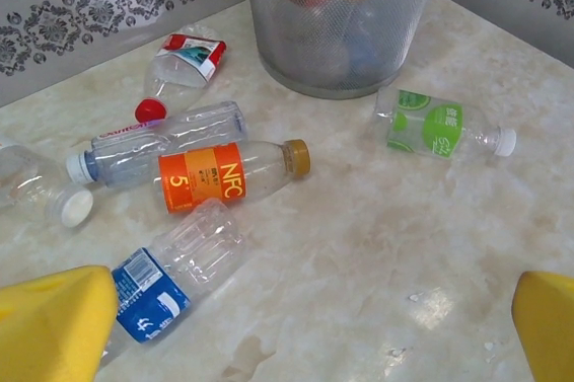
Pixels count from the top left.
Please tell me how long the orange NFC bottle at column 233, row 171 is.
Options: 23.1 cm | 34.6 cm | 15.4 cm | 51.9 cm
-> 15.4 cm
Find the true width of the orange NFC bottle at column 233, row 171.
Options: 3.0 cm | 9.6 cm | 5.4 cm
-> 5.4 cm
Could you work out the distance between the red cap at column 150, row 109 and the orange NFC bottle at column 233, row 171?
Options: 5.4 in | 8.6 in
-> 5.4 in
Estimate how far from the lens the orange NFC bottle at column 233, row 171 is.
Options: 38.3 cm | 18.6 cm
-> 38.3 cm
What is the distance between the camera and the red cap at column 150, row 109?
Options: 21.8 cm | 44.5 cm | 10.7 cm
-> 44.5 cm
